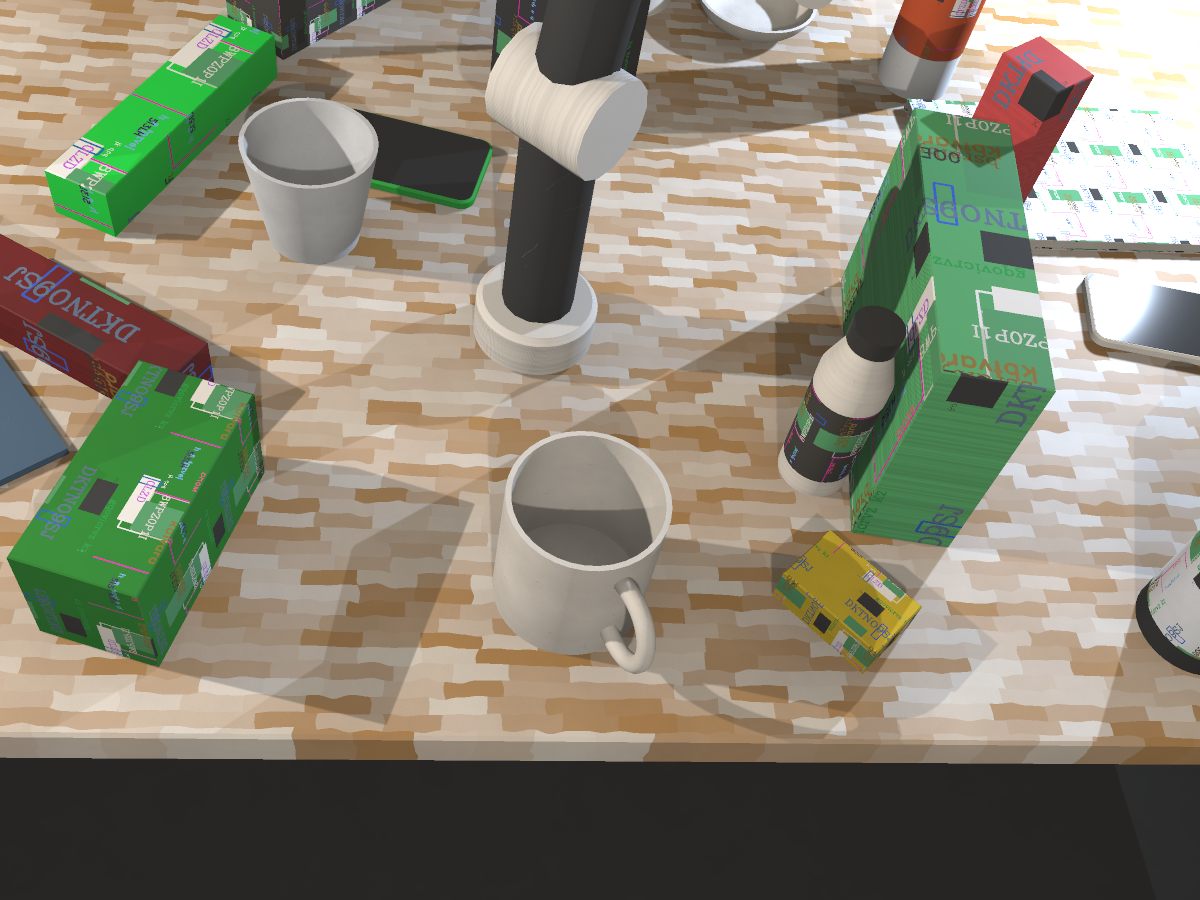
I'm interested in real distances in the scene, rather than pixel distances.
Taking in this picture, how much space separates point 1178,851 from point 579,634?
4.423 ft

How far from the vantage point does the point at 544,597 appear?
2.092 ft

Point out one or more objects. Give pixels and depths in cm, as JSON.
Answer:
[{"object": "cup", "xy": [310, 158], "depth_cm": 83.2}]

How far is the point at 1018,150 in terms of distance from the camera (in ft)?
2.60

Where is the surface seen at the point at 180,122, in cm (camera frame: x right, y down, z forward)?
(-28.2, -22.0, 83.3)

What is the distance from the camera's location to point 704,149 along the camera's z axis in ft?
3.12

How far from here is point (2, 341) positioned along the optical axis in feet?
2.46

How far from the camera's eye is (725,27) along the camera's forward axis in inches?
40.13

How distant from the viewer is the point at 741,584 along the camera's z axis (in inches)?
28.47

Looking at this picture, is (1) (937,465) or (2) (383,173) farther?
(2) (383,173)

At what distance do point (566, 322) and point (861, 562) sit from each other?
23.4 centimetres

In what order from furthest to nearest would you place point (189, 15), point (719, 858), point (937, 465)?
point (719, 858)
point (189, 15)
point (937, 465)

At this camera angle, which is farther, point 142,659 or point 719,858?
point 719,858

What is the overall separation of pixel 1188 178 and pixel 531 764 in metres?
1.04

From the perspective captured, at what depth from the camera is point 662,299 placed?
33.51 inches

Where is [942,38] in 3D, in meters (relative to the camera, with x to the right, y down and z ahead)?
(0.271, -0.326, 0.980)

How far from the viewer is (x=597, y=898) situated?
4.974 feet

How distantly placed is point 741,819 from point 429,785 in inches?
15.92
